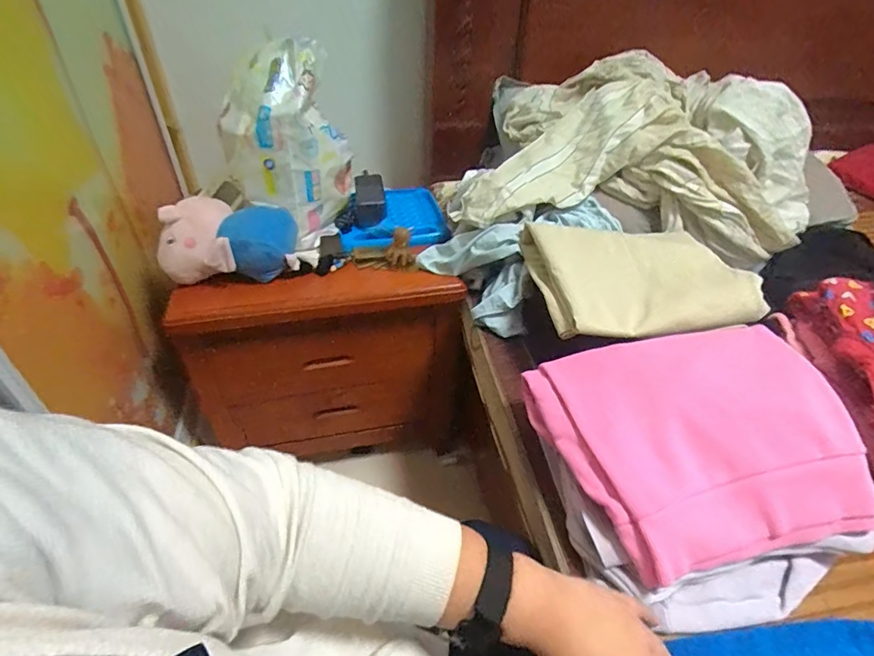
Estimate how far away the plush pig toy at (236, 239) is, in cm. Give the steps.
Edge pixels: (159, 238), (297, 238)
Physical size ≈ 22.5 cm
Size in pixels = 297 − 159 = 138 px
Focal length ≈ 490 px
Depth = focal length × physical size ÷ size in pixels = 490 × 22.5 ÷ 138 = 79.9 cm
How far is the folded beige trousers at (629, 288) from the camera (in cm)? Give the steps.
Edge pixels: (533, 281), (762, 281)
Physical size ≈ 31.9 cm
Size in pixels = 762 − 533 = 229 px
Depth = focal length × physical size ÷ size in pixels = 490 × 31.9 ÷ 229 = 68.3 cm
